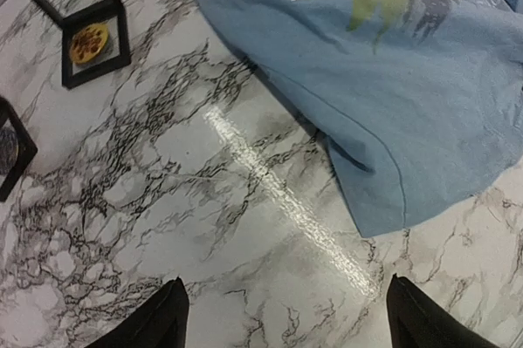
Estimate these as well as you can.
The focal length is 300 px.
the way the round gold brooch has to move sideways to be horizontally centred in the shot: right.
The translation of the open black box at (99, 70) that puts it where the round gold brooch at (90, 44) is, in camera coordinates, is 1.1cm left, 2.4cm up and 0.4cm back.
